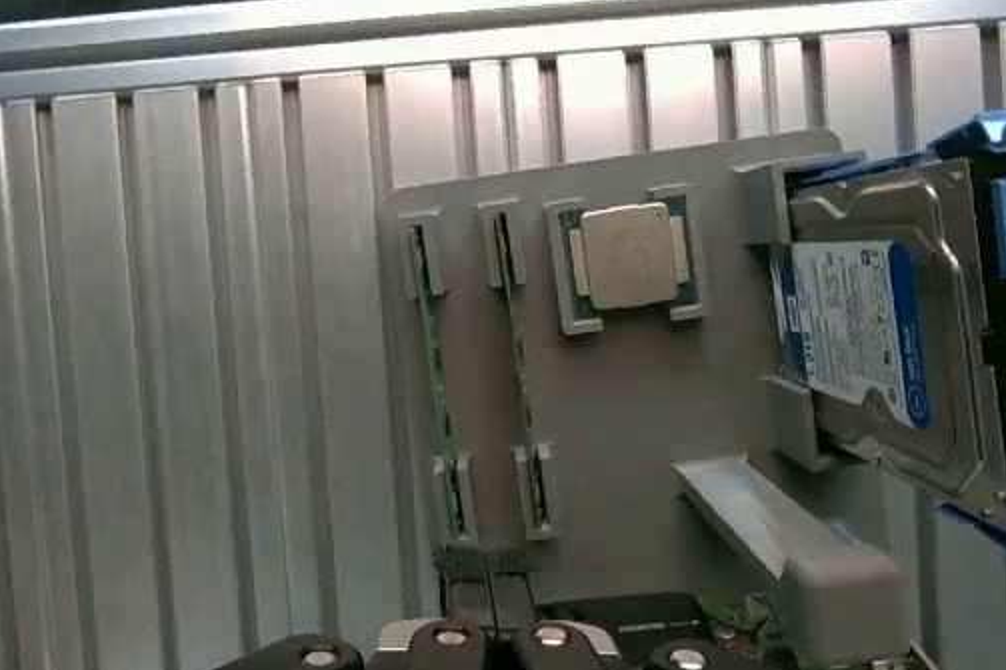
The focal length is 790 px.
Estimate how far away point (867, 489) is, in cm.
35.5
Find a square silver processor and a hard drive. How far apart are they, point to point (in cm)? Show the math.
Square silver processor: at (631, 259), depth ≈ 34.1 cm
Hard drive: at (923, 327), depth ≈ 23.3 cm
Gap across the image ≈ 6.6 cm
Depth gap = 34.1 − 23.3 = 10.8 cm
Straight-line distance = √(gap across the image² + depth gap²) = √(6.6² + 10.8²) = 12.7 cm
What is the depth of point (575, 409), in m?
0.36
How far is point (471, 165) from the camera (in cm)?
36.9
